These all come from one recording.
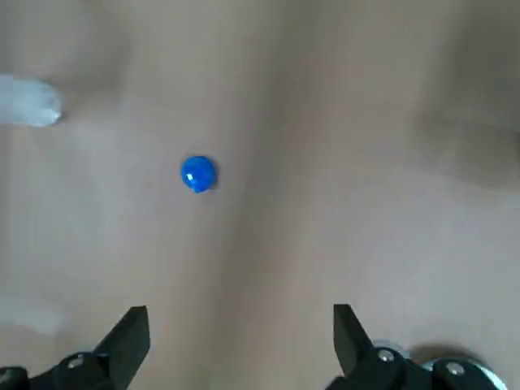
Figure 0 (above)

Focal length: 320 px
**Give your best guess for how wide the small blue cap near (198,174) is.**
6.9 cm.

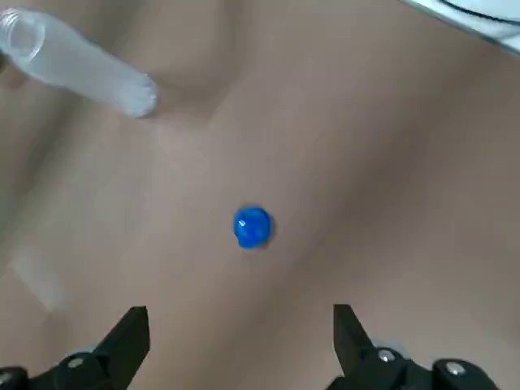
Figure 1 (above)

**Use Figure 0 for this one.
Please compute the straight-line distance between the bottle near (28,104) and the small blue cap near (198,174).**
31.6 cm.

